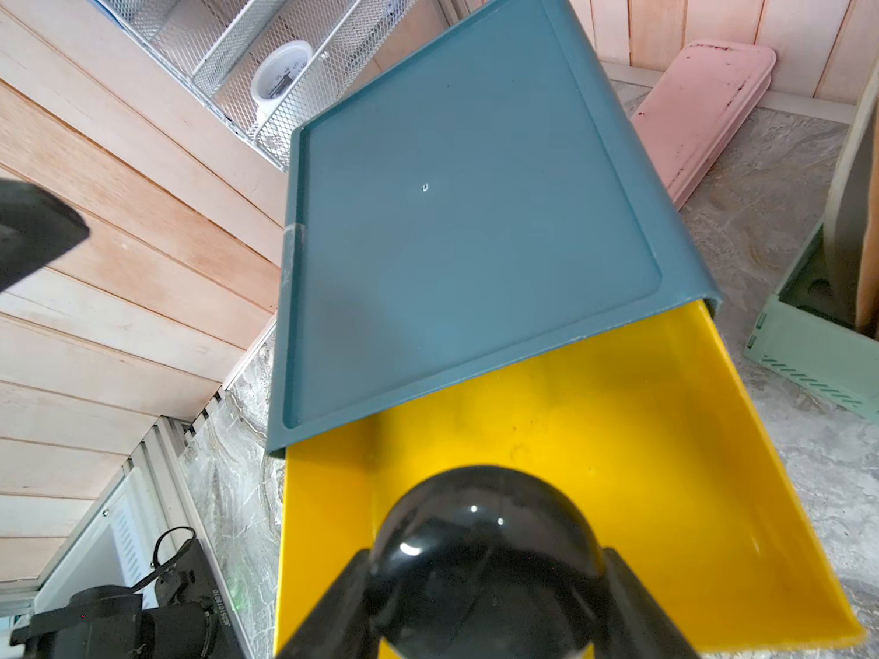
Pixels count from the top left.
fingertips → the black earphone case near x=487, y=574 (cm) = 2.6
